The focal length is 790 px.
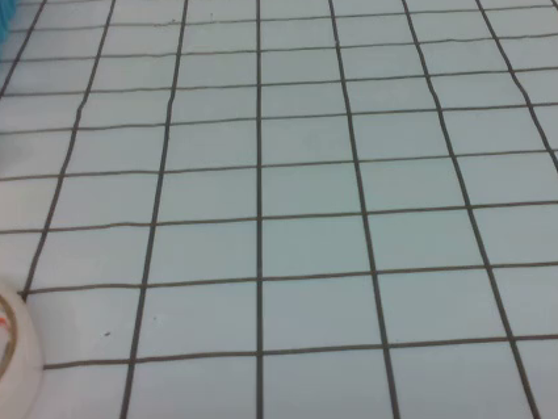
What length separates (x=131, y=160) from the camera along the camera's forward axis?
0.372 meters

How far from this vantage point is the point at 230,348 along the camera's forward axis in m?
0.287

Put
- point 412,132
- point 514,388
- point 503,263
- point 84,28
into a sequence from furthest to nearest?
point 84,28 → point 412,132 → point 503,263 → point 514,388

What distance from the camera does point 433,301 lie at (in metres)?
0.301

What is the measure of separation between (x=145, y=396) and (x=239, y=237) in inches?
3.31

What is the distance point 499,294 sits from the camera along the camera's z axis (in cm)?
30.3

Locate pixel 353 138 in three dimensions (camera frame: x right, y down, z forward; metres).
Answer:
(0.036, -0.034, 0.382)

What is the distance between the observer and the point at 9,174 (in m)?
0.367

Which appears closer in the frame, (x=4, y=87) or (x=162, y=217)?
(x=162, y=217)

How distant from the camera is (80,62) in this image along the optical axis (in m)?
0.437

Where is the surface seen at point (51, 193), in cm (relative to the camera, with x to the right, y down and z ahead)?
(-10.0, -0.7, 35.6)

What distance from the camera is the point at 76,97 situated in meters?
0.412

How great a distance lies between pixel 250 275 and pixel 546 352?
0.115 m

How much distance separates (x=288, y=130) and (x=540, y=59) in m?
0.150

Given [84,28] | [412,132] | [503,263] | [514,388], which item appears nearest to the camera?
[514,388]

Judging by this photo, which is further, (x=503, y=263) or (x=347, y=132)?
(x=347, y=132)

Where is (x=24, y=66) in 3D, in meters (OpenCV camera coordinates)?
(-0.136, -0.077, 0.435)

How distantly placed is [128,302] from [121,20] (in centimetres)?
22.5

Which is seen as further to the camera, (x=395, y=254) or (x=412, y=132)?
(x=412, y=132)

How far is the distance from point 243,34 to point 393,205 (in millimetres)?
167

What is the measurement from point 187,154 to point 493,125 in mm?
149

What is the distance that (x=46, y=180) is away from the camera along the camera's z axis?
0.363 metres

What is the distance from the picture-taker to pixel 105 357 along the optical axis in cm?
28.5
